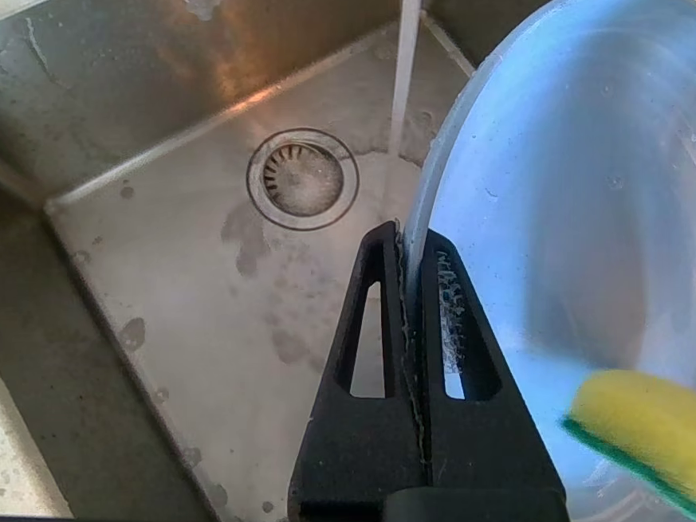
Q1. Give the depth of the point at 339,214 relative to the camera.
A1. approximately 0.534 m

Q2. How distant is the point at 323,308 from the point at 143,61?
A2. approximately 0.270 m

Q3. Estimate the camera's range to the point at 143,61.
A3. approximately 0.435 m

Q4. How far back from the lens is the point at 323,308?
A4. approximately 0.504 m

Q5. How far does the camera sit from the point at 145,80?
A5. approximately 0.455 m

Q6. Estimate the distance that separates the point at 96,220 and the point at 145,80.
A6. approximately 0.150 m

